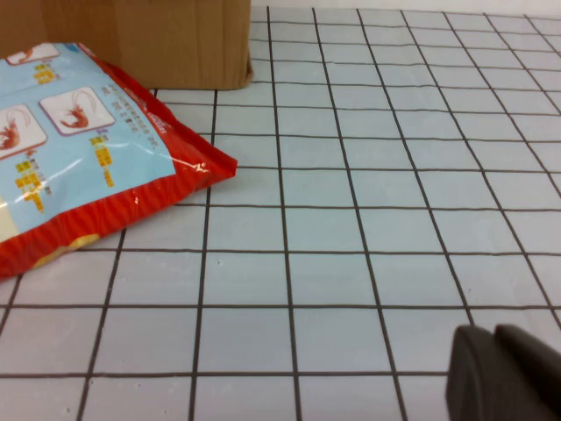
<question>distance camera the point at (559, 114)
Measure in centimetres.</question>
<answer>It's 45.1 cm away.</answer>
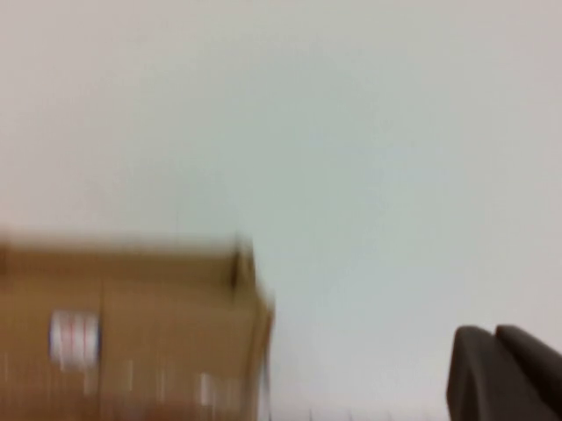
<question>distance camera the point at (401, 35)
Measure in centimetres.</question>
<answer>It's 56.8 cm away.</answer>
